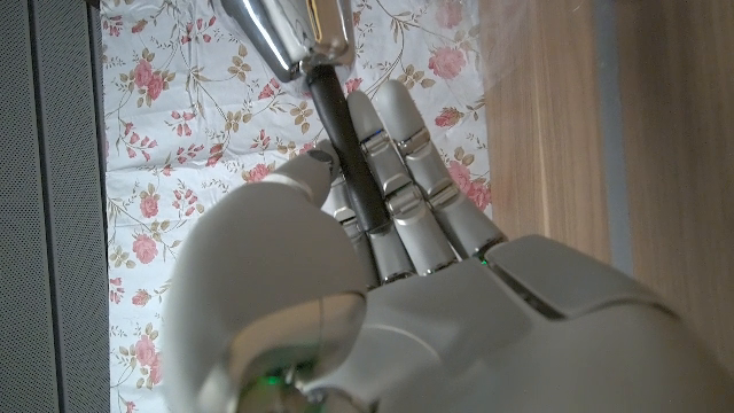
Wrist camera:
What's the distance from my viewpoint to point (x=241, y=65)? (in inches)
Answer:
It's roughly 21.8 inches from the lens.
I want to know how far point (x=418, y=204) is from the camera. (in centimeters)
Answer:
Approximately 10.9 centimeters.
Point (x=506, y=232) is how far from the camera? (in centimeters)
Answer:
Approximately 40.2 centimeters.
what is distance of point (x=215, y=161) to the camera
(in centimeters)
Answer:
Looks like 54.8 centimeters.
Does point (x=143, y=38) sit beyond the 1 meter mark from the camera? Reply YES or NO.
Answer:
NO
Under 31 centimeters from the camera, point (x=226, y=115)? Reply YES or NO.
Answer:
NO
